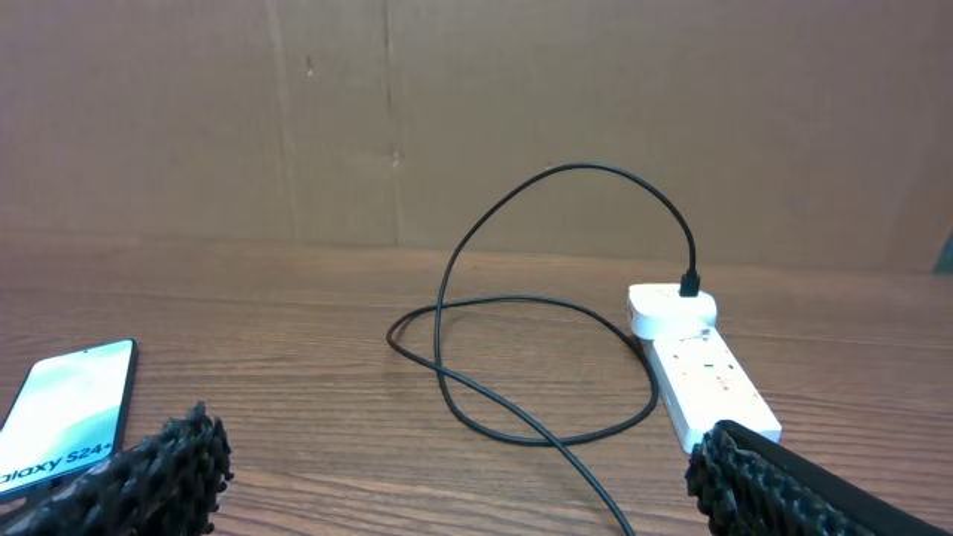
**The phone: still ahead of the fingertips after they advance 46 cm in the direction they face?**
no

**The phone: left or right of the hand?**
left

